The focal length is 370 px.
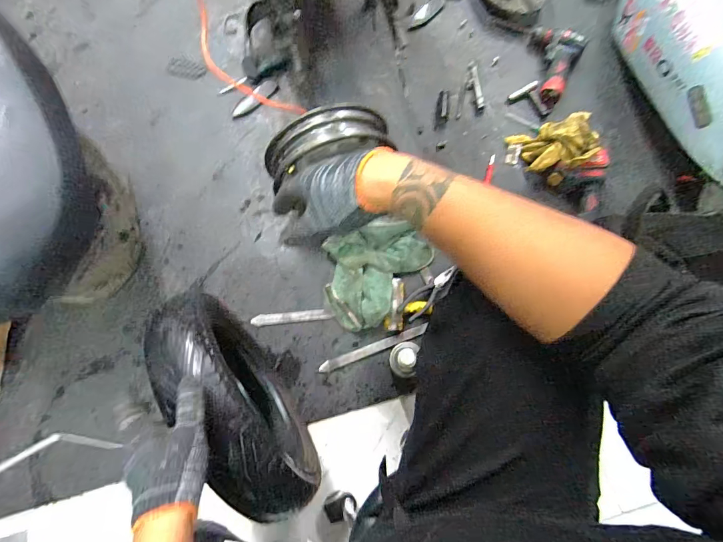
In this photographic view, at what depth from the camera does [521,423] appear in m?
0.326

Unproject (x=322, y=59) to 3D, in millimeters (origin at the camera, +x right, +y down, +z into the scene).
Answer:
(-104, -559, 988)

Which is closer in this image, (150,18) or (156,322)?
(156,322)

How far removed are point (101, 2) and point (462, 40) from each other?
977mm

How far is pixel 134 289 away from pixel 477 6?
1116 mm

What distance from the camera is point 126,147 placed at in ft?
3.075

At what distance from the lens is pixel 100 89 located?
965 mm

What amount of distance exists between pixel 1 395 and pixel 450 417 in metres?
0.956

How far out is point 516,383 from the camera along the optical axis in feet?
1.093

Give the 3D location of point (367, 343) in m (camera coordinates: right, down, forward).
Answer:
(0.013, 0.157, 0.803)

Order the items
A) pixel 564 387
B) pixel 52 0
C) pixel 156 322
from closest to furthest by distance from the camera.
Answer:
pixel 564 387 < pixel 156 322 < pixel 52 0

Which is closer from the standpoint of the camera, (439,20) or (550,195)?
(550,195)

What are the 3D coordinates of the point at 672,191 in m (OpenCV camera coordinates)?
(0.678, -0.174, 0.815)

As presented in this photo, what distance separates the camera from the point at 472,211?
299mm

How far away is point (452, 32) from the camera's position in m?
0.981

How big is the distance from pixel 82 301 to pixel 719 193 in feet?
4.382

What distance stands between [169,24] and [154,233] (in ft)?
1.951

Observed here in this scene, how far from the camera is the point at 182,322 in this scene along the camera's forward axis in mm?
498

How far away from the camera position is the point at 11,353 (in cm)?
82.1

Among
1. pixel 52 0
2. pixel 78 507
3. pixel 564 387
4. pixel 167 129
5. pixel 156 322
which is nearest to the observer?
pixel 564 387

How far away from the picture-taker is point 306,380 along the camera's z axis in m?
0.794

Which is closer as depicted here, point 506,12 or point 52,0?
point 506,12

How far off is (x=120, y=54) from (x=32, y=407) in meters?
0.882
